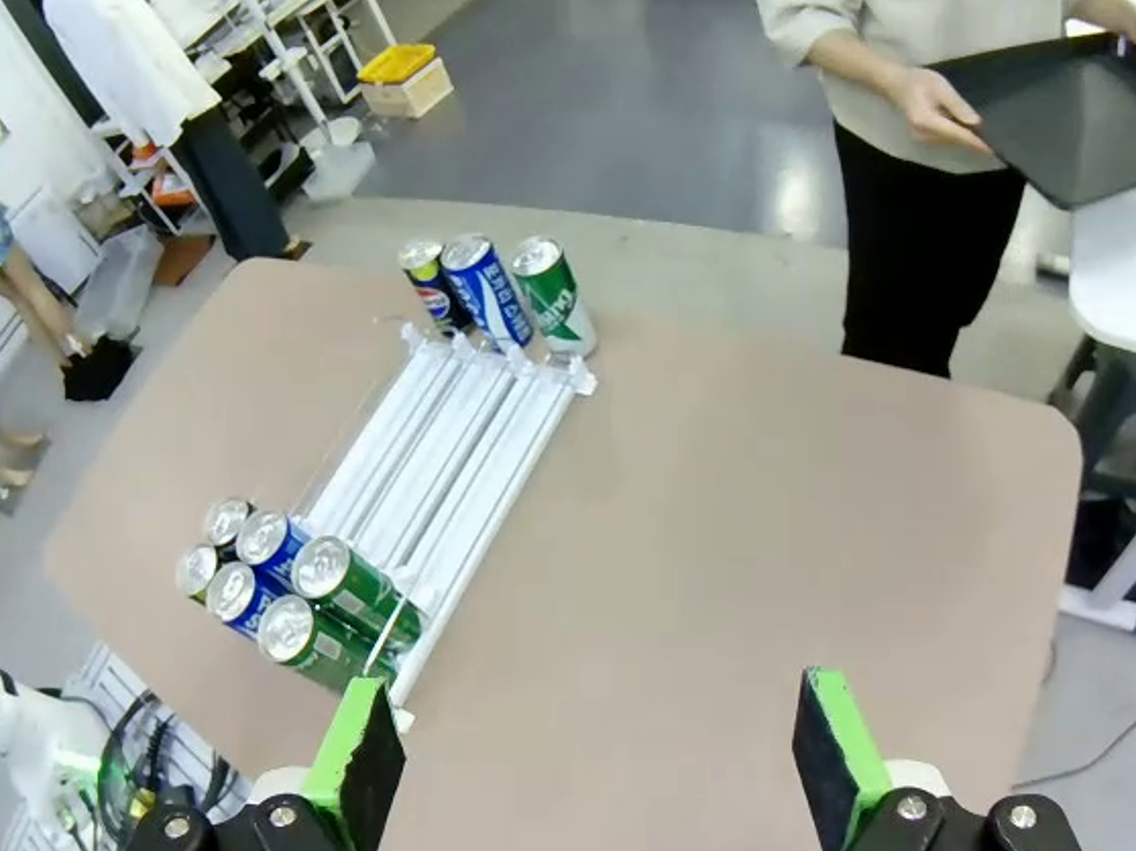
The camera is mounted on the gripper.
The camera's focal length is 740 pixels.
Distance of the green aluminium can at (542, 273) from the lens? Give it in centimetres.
65.6
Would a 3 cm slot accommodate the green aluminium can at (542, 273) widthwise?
no
